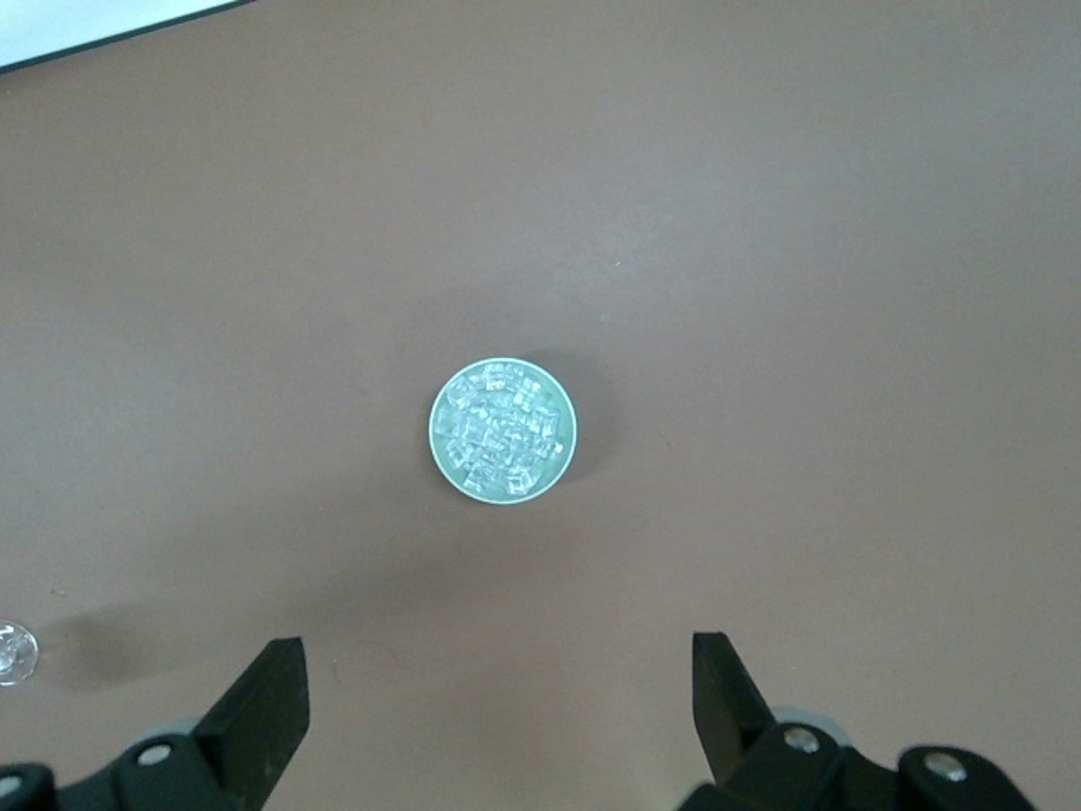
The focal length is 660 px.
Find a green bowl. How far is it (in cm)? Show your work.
Position in the image: (500, 423)
Edges: (429, 431), (576, 431)
Apparent span = 576 - 429 = 147 px
Real span ~ 13.5 cm
Depth = focal length * real span / apparent span = 660 * 13.5 / 147 = 60.6 cm
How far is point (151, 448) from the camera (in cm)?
64.8
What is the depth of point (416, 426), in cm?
64.7
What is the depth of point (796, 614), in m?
0.668
